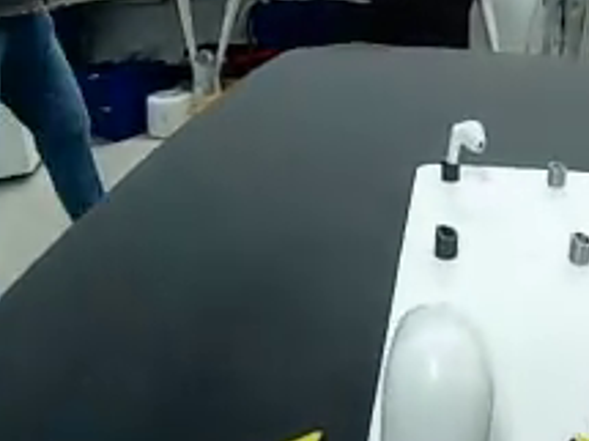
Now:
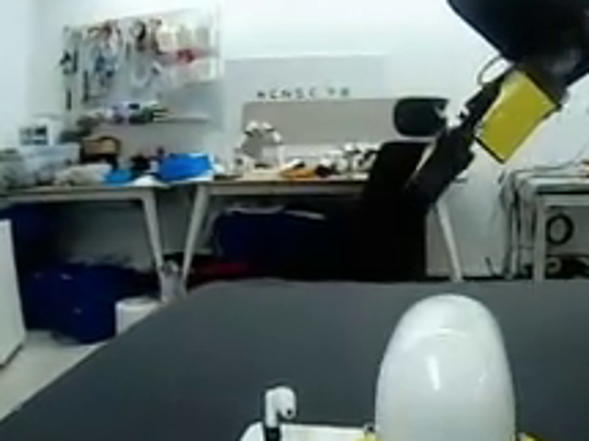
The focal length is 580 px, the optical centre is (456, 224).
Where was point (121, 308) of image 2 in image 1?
[153, 101]
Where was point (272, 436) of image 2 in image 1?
[453, 176]
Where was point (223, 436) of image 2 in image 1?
[388, 181]
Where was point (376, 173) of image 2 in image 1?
out of view
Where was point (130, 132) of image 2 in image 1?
out of view
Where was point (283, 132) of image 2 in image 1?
out of view
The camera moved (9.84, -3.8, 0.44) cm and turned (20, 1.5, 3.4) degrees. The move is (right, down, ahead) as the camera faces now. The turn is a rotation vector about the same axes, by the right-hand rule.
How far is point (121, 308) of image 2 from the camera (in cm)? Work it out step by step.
In image 1: (153, 101)
Lens distortion: too large to triangulate
Estimated depth: about 238.6 cm
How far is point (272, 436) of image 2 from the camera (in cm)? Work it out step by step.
In image 1: (453, 176)
Lens distortion: too large to triangulate
Estimated depth: about 30.9 cm
